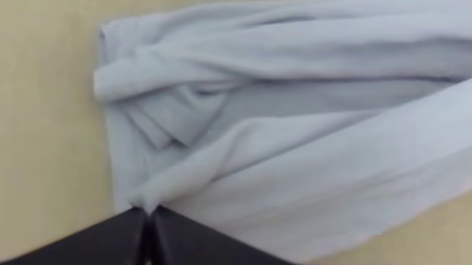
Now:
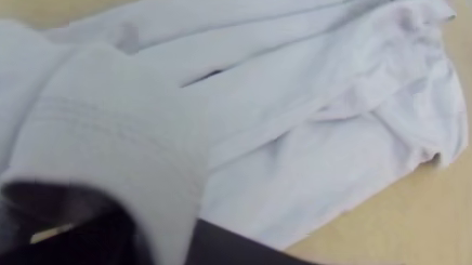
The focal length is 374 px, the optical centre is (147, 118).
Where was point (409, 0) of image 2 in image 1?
out of view
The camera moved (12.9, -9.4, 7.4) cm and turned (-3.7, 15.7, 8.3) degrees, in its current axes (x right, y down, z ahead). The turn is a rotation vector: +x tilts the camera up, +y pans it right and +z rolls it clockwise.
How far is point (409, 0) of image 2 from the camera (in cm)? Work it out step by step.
In image 1: out of view, so can't triangulate
Depth by eye ≈ 27.3 cm
